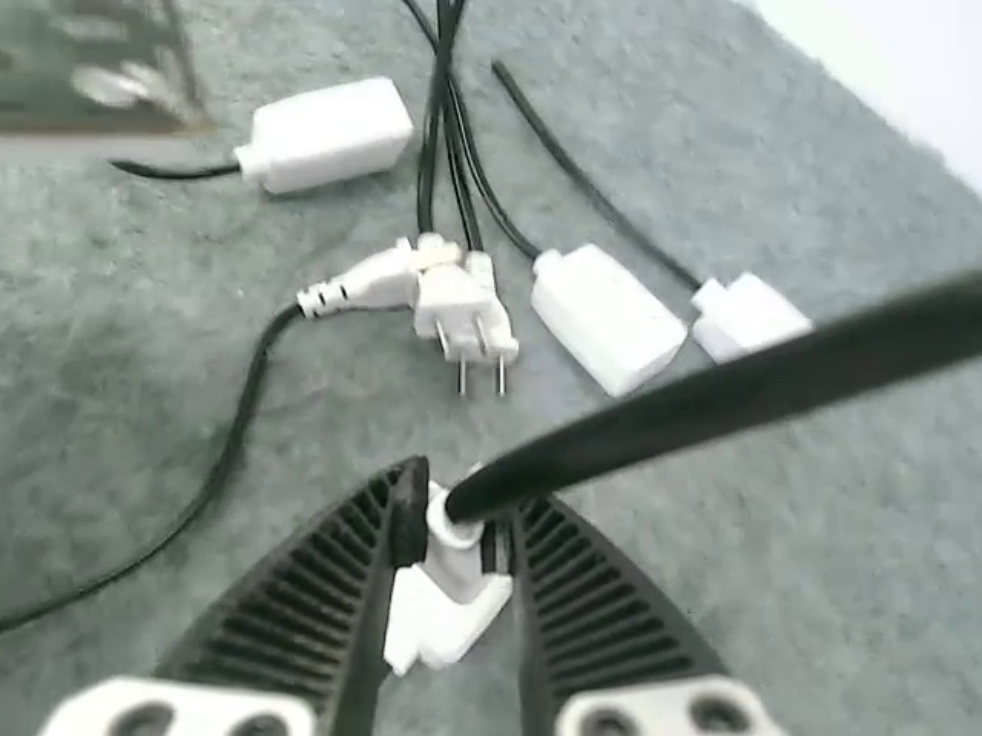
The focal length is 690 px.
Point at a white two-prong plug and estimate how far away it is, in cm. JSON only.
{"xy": [462, 313], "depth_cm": 21.3}
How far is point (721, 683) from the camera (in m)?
0.077
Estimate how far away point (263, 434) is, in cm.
20.2
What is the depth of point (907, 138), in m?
0.355
